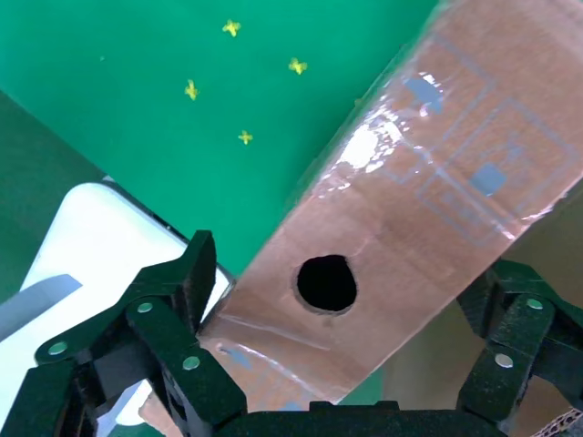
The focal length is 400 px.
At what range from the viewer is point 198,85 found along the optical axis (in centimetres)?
33.4

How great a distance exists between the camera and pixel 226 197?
0.37 m

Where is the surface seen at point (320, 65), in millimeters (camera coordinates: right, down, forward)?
(22, -117, 302)

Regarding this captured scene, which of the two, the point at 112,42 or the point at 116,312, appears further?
the point at 112,42

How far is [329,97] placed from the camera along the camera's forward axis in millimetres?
310

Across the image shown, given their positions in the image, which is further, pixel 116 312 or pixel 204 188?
pixel 204 188

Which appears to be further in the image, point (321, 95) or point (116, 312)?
point (321, 95)

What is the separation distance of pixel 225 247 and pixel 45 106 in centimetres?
21.5

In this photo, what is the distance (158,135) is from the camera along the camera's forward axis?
0.36 m

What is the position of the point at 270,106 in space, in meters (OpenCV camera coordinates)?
(-0.017, -0.091, 0.325)

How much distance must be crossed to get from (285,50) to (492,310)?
0.830 feet

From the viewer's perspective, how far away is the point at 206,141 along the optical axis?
352mm

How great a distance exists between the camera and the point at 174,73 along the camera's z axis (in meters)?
0.34

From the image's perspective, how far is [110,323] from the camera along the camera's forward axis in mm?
102

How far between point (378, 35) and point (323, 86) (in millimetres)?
53

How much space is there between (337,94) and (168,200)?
19.1cm

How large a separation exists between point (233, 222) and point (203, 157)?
0.214 feet

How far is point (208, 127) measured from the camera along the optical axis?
346 mm

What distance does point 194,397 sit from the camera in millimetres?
77

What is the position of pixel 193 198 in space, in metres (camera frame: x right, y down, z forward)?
(-0.092, -0.019, 0.378)

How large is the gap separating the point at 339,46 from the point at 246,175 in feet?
0.43
